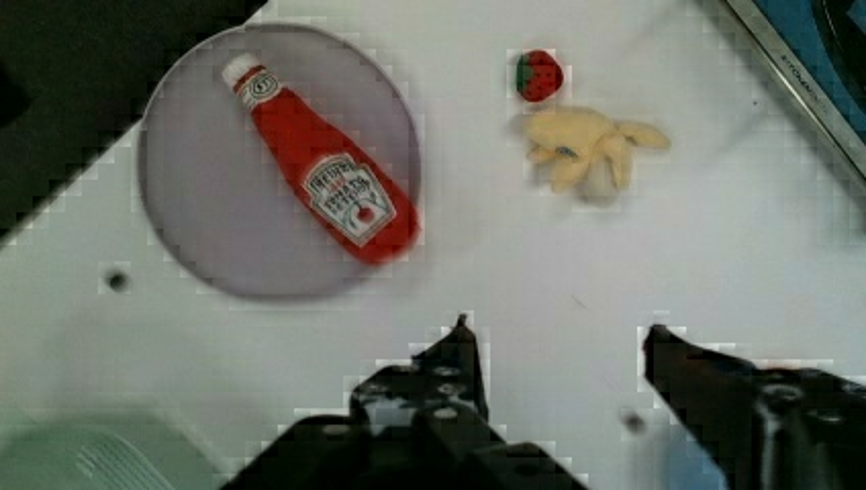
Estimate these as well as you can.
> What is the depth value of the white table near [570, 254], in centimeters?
That's 56.0cm.
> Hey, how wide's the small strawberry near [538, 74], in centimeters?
About 4.0cm.
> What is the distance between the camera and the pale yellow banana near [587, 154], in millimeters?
The pale yellow banana near [587, 154] sits about 540mm away.
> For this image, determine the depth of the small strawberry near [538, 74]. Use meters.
Depth: 0.543m.
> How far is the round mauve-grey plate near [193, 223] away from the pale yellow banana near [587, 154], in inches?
Just about 13.5in.
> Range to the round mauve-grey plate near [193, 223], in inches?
Depth: 21.2in.
